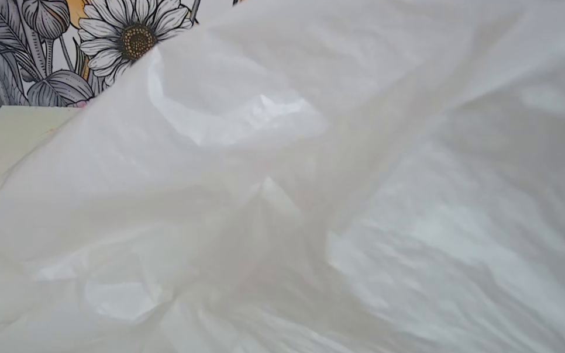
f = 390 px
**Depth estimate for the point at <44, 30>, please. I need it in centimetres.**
I'd estimate 39.5 cm.

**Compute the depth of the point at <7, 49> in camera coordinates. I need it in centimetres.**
The depth is 40.0 cm.

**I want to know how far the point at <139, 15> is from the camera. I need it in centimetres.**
About 40.2 cm from the camera.

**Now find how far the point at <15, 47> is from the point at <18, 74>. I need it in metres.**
They're about 0.031 m apart.

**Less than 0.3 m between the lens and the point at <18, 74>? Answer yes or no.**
no

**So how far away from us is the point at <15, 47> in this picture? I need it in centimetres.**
Roughly 39.9 cm.

